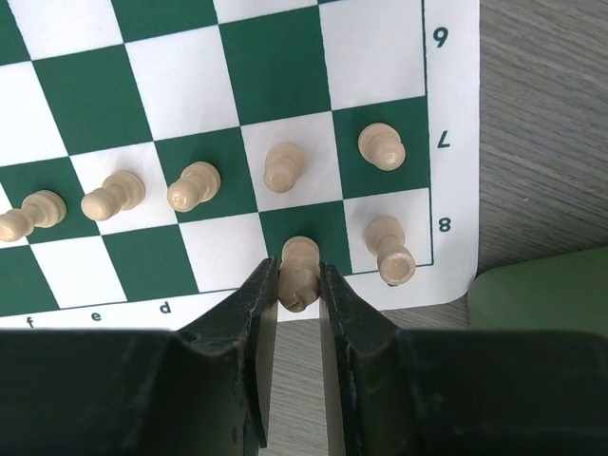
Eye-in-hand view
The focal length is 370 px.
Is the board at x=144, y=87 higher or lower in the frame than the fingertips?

In the frame, the board at x=144, y=87 appears higher than the fingertips.

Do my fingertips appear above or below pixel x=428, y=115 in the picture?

The fingertips appear below pixel x=428, y=115 in the picture.

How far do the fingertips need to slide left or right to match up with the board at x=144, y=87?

Probably 6.0 centimeters to the left.

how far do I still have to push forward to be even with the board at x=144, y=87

About 5.2 centimeters.

